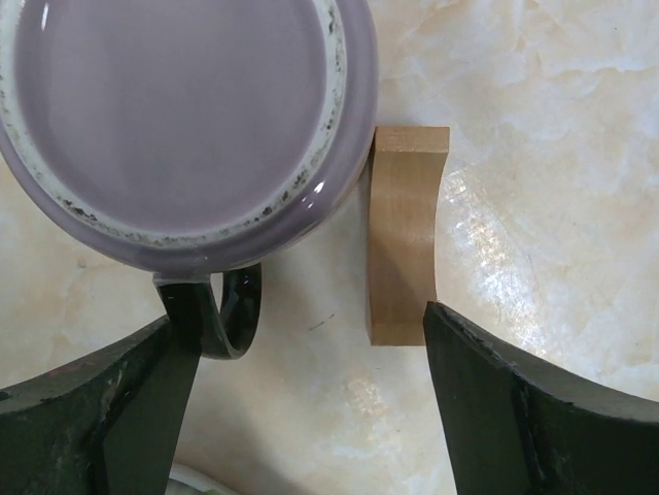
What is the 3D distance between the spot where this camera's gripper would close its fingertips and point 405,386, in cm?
6.3

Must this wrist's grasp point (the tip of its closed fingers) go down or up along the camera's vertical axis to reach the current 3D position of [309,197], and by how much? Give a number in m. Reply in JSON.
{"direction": "up", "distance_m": 0.031}

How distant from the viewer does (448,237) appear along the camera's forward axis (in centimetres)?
17.6

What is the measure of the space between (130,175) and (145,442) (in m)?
0.06

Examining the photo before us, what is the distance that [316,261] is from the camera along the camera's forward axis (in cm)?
17.8

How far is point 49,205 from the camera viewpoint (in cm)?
9.0

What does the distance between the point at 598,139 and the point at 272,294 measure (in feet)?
0.46

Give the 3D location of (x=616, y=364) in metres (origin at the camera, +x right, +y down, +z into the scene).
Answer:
(0.117, 0.048, 0.181)

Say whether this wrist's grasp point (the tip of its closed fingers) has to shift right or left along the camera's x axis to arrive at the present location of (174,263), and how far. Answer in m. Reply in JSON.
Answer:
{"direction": "left", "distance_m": 0.026}

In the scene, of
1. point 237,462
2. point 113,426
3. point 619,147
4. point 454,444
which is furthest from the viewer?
point 237,462

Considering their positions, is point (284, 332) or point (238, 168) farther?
point (284, 332)

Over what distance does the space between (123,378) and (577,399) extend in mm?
84

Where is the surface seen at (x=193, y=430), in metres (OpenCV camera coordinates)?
(-0.059, 0.078, 0.189)

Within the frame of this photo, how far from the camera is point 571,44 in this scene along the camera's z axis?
16.5cm

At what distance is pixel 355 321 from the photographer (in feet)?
0.59

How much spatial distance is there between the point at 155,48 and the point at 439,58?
0.12 meters

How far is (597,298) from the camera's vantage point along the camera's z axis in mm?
178

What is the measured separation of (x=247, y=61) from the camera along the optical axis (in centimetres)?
8.5

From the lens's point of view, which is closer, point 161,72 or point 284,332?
point 161,72

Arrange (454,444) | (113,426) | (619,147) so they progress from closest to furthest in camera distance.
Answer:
(113,426)
(454,444)
(619,147)

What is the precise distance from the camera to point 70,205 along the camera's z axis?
3.48 inches

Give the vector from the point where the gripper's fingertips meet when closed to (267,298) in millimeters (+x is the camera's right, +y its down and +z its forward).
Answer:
(-20, -1, 32)

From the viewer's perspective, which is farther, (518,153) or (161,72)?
(518,153)

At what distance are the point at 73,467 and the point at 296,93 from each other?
0.247 feet

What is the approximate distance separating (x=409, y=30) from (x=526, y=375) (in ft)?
0.43

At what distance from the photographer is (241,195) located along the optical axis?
0.283 ft

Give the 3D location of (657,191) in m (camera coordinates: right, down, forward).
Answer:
(0.127, -0.022, 0.172)
